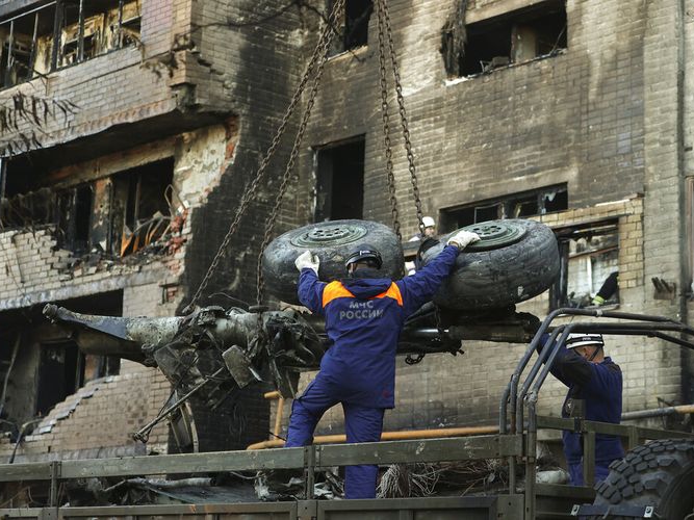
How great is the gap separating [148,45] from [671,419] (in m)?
9.35

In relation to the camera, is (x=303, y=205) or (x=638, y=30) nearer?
(x=638, y=30)

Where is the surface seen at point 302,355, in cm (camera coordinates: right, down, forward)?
(-32, 69, 1005)

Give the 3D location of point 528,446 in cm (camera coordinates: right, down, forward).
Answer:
(90, 93, 690)

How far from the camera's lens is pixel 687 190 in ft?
49.0

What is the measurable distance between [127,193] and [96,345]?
11.2 metres

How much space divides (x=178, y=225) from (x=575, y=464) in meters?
11.1

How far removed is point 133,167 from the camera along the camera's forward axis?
69.4 feet

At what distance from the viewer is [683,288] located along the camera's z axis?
14.7 meters

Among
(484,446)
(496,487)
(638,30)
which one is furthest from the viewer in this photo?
(638,30)

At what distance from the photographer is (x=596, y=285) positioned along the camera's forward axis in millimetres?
15688

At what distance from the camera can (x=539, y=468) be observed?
13325 millimetres

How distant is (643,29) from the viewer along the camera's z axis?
15.8 meters

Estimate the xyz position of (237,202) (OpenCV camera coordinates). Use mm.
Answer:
(-1516, -801, 19297)

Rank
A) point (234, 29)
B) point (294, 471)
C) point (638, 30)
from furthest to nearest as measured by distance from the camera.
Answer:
point (234, 29) → point (638, 30) → point (294, 471)

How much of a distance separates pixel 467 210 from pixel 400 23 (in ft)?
9.83

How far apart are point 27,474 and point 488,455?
3.74 meters

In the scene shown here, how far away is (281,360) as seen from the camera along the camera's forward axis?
398 inches

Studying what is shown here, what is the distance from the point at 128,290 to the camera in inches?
773

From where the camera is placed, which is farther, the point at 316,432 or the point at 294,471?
the point at 316,432

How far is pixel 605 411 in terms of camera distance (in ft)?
30.5

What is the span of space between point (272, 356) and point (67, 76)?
39.5ft
